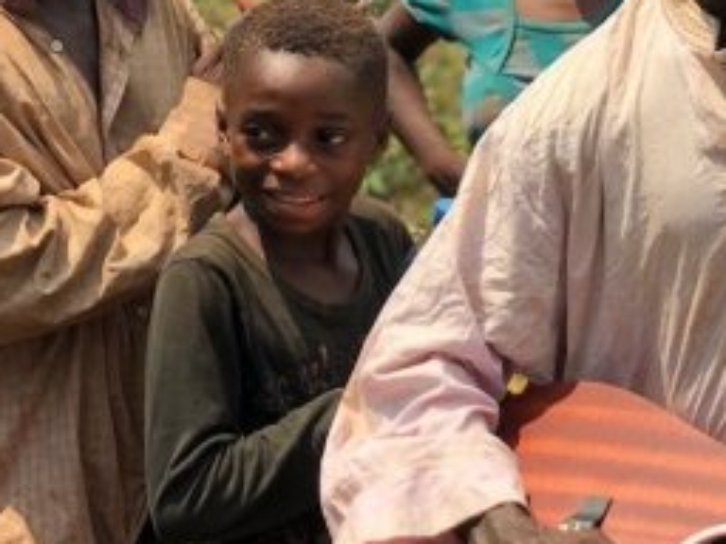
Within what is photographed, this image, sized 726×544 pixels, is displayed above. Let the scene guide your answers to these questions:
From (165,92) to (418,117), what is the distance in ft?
3.69

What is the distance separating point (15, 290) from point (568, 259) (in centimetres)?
95

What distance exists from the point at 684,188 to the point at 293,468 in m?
0.78

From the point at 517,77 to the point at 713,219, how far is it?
179cm

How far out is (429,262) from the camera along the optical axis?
3626mm

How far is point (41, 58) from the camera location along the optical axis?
4346mm

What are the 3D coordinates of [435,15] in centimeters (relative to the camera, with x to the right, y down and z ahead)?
(13, -46, 546)

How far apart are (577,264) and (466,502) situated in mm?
310

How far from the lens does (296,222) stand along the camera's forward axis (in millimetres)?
4131

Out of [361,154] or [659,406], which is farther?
[361,154]

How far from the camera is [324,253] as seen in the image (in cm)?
423

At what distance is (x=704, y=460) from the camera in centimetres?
347

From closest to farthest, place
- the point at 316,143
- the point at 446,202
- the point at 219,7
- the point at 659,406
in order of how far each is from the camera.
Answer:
1. the point at 659,406
2. the point at 316,143
3. the point at 446,202
4. the point at 219,7

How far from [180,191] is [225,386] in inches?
13.3

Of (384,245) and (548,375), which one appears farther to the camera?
(384,245)

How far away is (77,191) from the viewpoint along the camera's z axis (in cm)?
430

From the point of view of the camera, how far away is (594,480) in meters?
3.54

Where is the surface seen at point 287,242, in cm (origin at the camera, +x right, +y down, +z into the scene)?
(-10, -4, 420)

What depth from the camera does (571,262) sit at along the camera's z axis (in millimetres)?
3561

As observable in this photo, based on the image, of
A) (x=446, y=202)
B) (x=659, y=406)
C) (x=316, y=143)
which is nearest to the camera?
(x=659, y=406)

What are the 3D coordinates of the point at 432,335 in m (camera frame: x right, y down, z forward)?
(0.08, 0.07, 3.59)

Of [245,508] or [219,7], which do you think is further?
[219,7]

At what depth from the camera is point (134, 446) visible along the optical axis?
4437 millimetres
